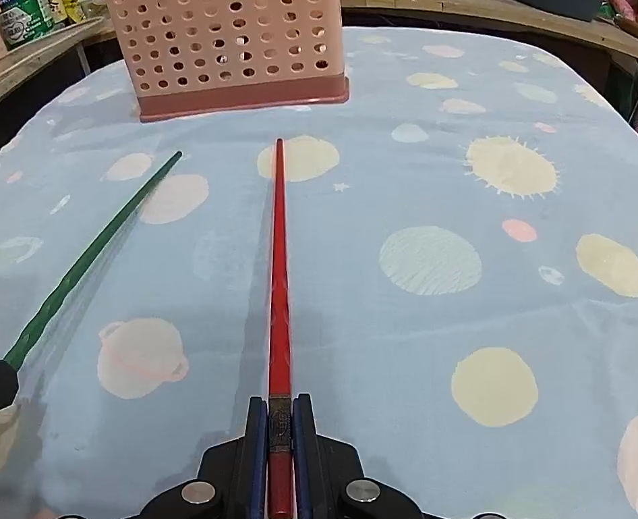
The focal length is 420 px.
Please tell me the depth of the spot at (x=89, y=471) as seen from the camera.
128 millimetres
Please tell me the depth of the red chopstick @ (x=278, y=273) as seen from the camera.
166 millimetres
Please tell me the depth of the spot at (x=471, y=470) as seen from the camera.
123 millimetres
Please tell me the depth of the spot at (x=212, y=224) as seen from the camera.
222 millimetres
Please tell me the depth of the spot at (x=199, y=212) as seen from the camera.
231 millimetres
